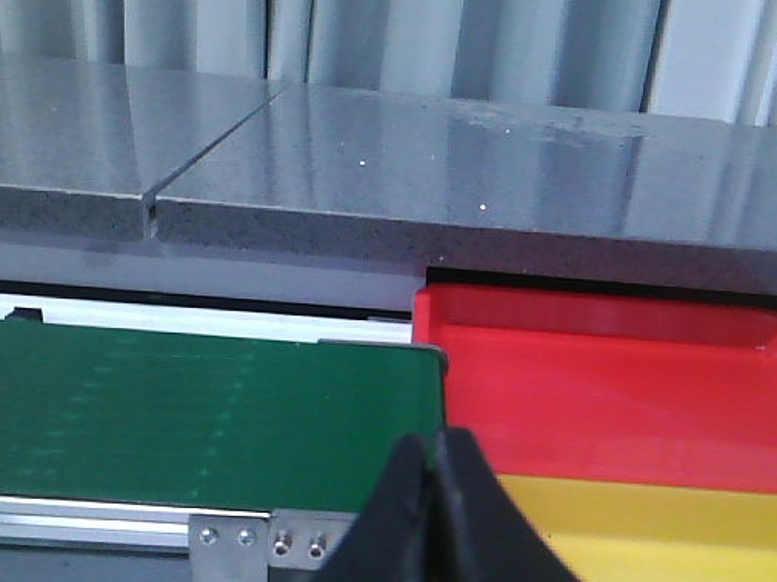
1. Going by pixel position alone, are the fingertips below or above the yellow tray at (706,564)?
Above.
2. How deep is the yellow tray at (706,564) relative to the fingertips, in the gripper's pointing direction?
23.2 cm.
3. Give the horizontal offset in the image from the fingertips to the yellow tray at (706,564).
Right 14.4 cm.
